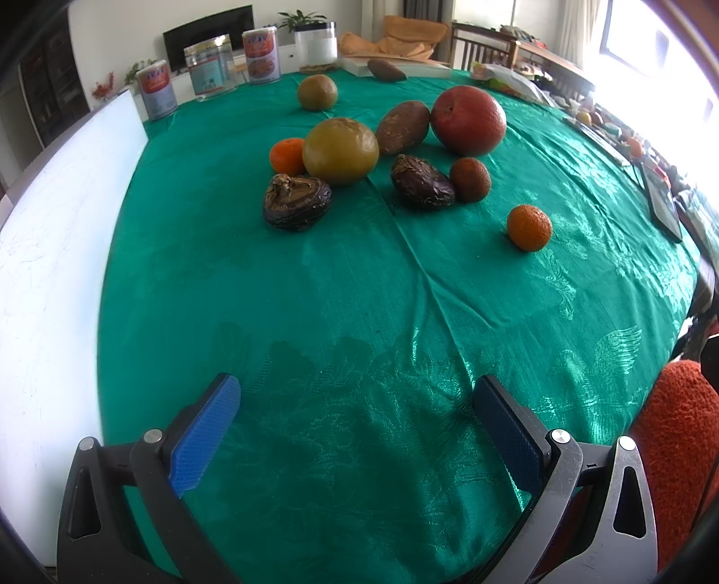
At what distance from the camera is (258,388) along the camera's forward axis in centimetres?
11.1

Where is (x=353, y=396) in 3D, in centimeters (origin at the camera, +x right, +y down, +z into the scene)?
(-0.1, 4.1, 11.0)

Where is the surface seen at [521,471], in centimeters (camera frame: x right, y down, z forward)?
(5.2, 5.5, 6.3)

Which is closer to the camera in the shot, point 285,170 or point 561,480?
point 561,480

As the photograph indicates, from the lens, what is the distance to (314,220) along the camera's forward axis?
0.15 metres

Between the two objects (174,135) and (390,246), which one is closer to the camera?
(390,246)

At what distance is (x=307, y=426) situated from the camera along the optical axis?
4.06 inches

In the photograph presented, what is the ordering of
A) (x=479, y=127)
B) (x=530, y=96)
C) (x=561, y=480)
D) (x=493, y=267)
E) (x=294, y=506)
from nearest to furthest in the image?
(x=561, y=480) → (x=294, y=506) → (x=493, y=267) → (x=479, y=127) → (x=530, y=96)

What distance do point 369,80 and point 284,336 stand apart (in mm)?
463

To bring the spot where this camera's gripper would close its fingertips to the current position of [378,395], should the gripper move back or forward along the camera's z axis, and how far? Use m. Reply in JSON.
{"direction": "back", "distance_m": 0.020}

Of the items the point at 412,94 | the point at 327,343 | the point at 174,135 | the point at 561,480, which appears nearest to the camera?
the point at 561,480

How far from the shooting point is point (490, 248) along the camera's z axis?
0.15m

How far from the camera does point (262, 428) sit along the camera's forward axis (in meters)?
0.10

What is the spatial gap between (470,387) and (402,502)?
5.8 cm

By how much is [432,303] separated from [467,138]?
0.15m

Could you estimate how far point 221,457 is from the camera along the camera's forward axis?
9.4cm

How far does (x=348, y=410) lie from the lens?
0.11m

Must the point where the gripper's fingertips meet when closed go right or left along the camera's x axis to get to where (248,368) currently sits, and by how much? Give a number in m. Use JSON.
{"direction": "left", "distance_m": 0.049}

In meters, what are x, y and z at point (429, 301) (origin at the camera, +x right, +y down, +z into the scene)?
(0.037, 0.002, 0.135)

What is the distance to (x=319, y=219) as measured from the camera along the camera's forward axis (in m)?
0.16

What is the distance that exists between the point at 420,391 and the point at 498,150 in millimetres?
260

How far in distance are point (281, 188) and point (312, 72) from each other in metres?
0.47

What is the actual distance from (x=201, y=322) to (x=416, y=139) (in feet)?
0.69

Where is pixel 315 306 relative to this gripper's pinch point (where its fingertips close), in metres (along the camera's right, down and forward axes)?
(-0.019, -0.030, 0.003)

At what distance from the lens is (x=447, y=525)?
0.258 ft

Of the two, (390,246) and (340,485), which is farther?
(390,246)

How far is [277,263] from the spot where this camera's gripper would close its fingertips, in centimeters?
7.1
